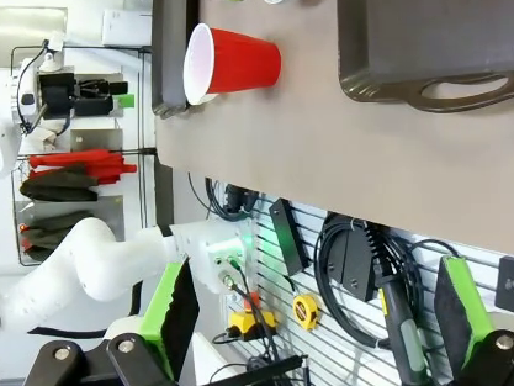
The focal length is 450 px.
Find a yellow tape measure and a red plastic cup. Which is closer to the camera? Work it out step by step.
Yellow tape measure: pixel (305, 306), depth ≈ 80.7 cm
Red plastic cup: pixel (224, 61), depth ≈ 54.4 cm
Depths: 54.4 < 80.7
Closer: red plastic cup
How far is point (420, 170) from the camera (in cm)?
40.0
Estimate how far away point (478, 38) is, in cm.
33.4
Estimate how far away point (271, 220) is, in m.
0.935
